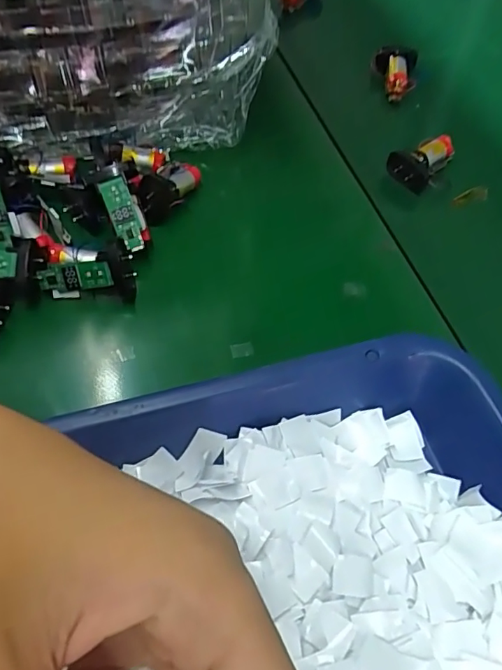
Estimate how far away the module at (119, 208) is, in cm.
29.6
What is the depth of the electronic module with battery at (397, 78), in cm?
41.9
